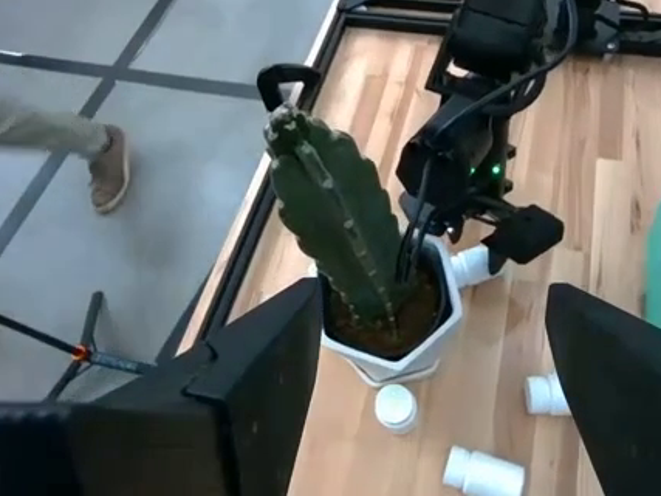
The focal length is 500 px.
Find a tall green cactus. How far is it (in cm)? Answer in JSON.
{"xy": [336, 211], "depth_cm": 30.5}
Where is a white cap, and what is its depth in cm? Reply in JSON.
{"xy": [395, 397], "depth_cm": 46.7}
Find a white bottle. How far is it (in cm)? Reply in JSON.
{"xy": [477, 473], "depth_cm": 46.1}
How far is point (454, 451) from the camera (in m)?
0.48
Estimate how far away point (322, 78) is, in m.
0.77
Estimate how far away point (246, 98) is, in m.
1.93
